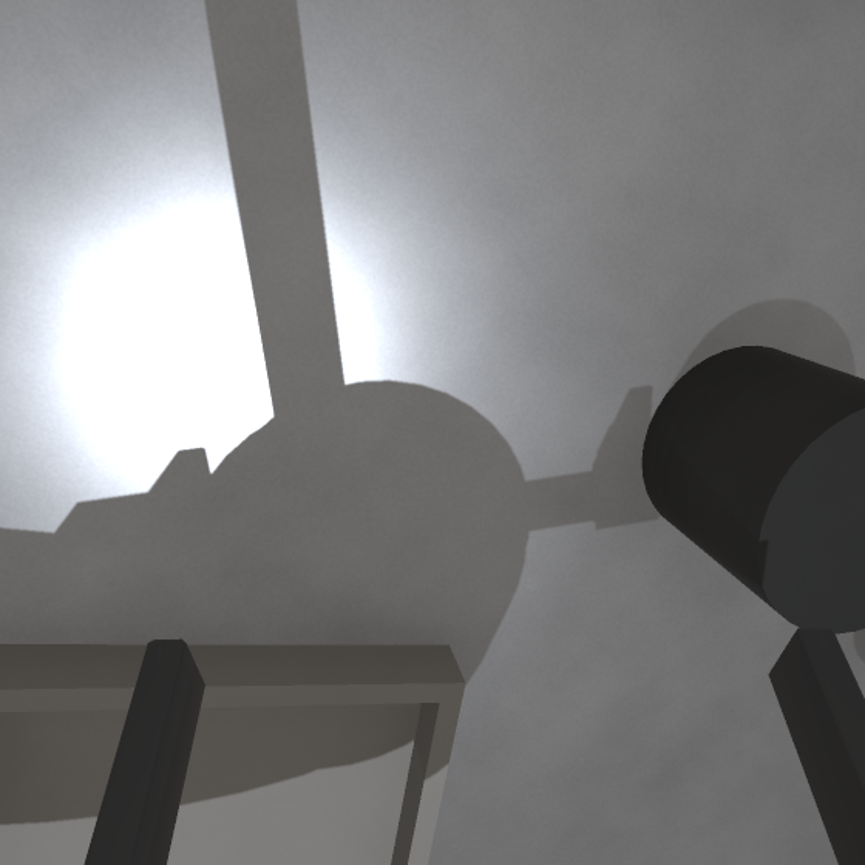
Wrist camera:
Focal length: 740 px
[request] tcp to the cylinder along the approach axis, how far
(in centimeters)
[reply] 4 centimeters in the pointing direction.
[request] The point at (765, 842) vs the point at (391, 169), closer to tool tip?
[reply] the point at (391, 169)
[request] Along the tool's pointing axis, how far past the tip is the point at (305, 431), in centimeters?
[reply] 6 centimeters.
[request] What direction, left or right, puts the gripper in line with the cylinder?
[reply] Pretty sure it's right.
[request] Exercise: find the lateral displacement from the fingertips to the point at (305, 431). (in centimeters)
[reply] Looks like 4 centimeters left.
